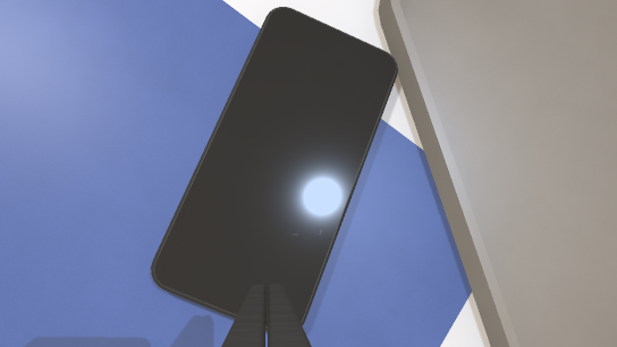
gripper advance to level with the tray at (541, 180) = 4.2 in
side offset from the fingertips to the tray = right by 5.9 in
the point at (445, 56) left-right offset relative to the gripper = right by 3.9 in
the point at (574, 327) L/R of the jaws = right
